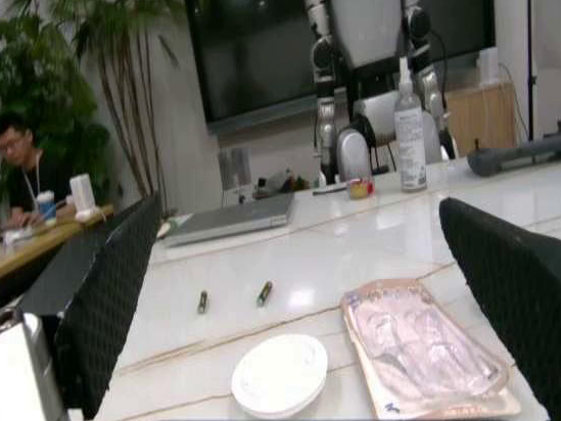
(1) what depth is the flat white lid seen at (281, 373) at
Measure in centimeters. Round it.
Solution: 34
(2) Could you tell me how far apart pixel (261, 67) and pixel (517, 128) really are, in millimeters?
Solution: 1642
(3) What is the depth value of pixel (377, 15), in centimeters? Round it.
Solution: 96
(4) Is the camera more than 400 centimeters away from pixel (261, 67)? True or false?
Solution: False.
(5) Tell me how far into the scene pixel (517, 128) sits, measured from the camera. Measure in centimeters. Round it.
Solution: 200
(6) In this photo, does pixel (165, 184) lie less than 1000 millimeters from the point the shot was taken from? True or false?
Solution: False.
